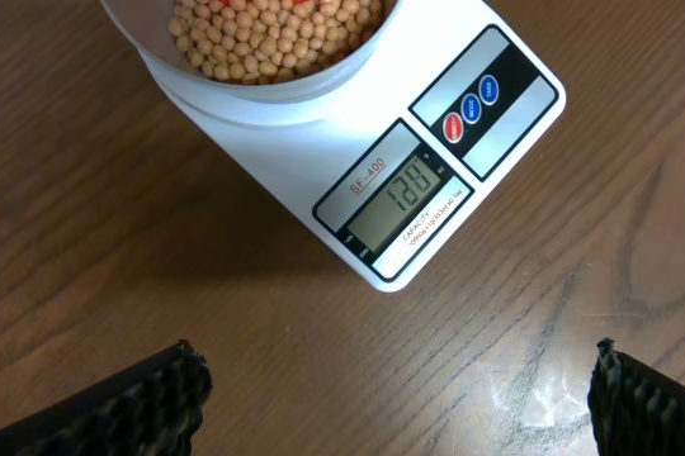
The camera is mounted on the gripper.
L/R offset to the scale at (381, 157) from the tips? (in centimetres) Answer: That's 1.1 cm to the left.
L/R offset to the display from the tips? (in centimetres) Answer: That's 0.6 cm to the right.
Measured only along the gripper's pointing direction, how far away from the fingertips is the scale? (in centimetres) Answer: 13.5 cm ahead.
